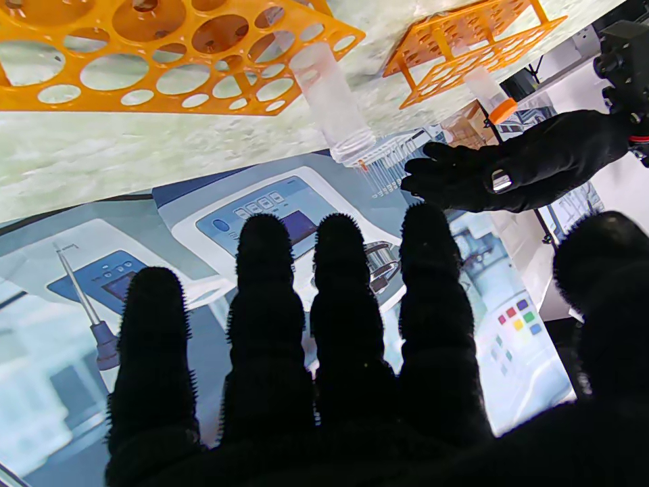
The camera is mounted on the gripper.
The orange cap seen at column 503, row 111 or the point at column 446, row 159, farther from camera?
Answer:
The orange cap seen at column 503, row 111
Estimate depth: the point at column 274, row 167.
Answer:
~845 mm
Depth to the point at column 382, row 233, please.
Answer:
~1021 mm
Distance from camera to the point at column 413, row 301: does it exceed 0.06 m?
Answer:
Yes
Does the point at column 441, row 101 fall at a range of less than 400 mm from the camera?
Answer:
No
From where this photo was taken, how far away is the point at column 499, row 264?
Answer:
~1300 mm
